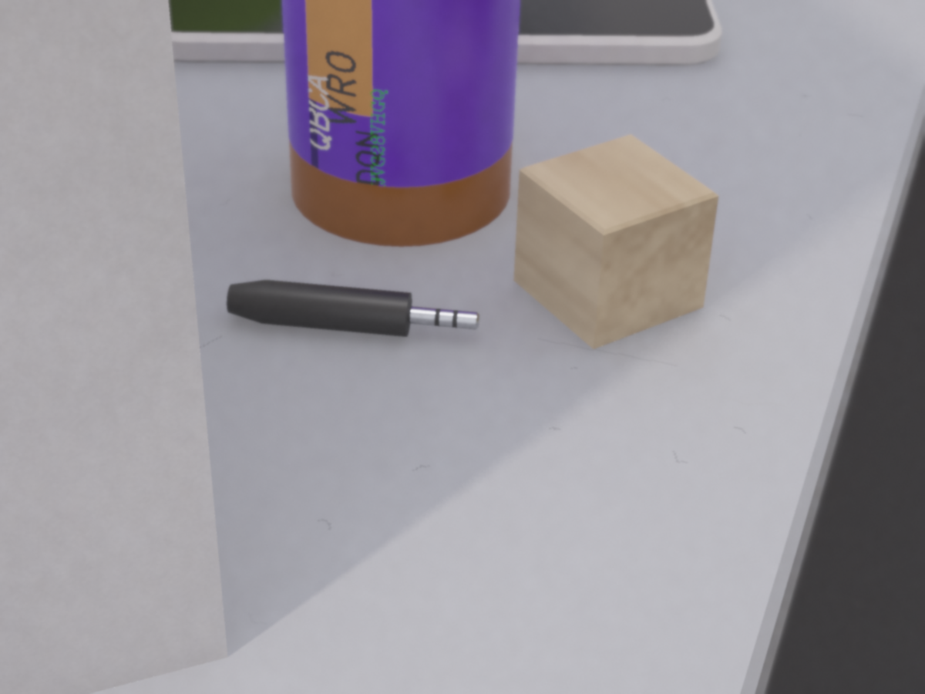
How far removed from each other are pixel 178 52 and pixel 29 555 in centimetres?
21.3

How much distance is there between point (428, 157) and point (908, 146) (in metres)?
0.13

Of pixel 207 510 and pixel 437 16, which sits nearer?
pixel 207 510

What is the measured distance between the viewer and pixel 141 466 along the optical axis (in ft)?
0.73

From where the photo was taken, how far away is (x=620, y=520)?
0.28 metres

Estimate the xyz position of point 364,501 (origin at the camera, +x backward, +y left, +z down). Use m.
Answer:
(-0.282, 0.017, 0.027)

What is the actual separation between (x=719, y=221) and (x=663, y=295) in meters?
0.04

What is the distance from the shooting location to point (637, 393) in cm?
30.8

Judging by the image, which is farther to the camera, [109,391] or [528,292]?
[528,292]

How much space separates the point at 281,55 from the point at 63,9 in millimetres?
233

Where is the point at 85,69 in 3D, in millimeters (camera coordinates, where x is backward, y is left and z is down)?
(-188, 44, -32)

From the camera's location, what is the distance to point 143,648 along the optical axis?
0.24m

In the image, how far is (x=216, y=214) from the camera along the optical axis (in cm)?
35.6

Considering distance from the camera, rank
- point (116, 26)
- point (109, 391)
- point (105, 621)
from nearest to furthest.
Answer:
point (116, 26)
point (109, 391)
point (105, 621)

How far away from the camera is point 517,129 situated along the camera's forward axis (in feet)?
1.28

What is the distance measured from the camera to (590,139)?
15.25 inches

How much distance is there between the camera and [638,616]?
10.28 inches
